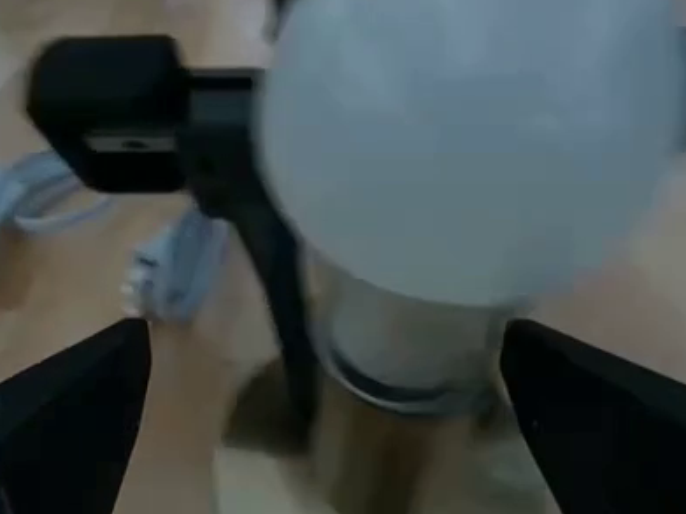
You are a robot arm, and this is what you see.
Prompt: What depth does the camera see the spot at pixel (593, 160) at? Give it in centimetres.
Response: 7.8 centimetres

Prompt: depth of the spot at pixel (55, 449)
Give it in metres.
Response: 0.068 metres

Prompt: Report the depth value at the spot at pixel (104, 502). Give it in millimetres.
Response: 84 millimetres

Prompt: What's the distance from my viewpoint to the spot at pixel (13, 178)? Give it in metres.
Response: 0.242 metres

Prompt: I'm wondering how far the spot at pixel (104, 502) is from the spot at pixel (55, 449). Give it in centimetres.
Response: 2.1 centimetres

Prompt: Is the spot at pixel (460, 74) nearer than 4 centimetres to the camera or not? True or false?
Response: False

